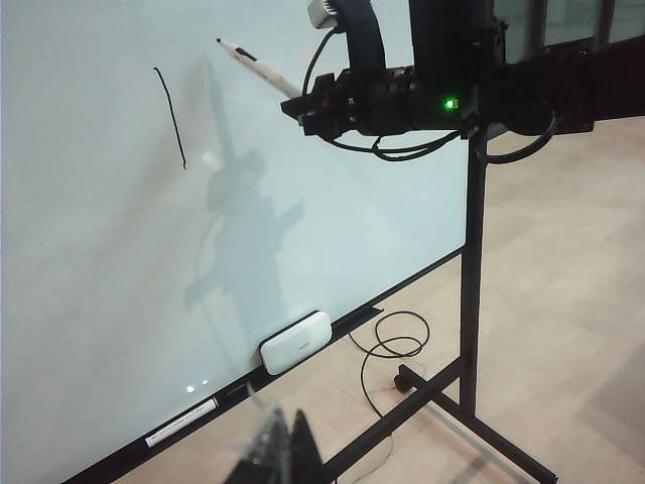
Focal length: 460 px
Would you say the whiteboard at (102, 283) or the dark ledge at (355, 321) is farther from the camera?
the dark ledge

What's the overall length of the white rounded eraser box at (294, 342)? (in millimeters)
around 135 millimeters

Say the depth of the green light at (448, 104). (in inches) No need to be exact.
around 15 inches

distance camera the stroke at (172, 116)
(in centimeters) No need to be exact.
around 54 centimeters

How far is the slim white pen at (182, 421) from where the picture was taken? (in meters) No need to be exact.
around 0.67 meters

